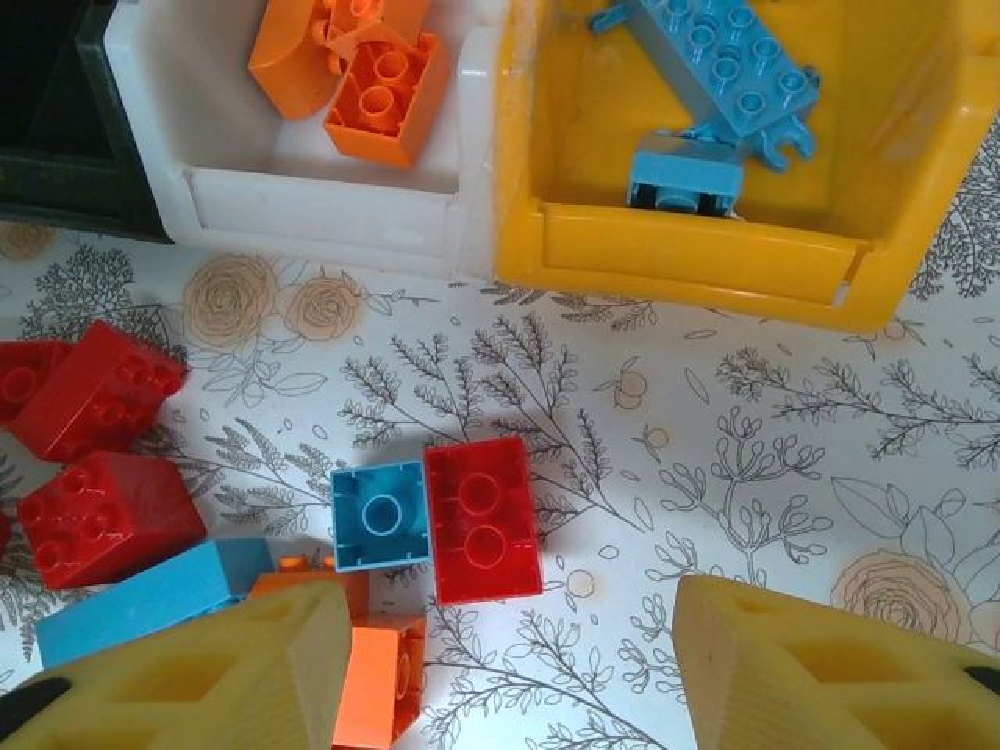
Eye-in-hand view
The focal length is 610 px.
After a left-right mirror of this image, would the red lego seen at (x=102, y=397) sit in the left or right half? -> Right.
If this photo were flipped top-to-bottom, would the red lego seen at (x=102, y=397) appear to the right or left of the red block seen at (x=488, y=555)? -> Left.
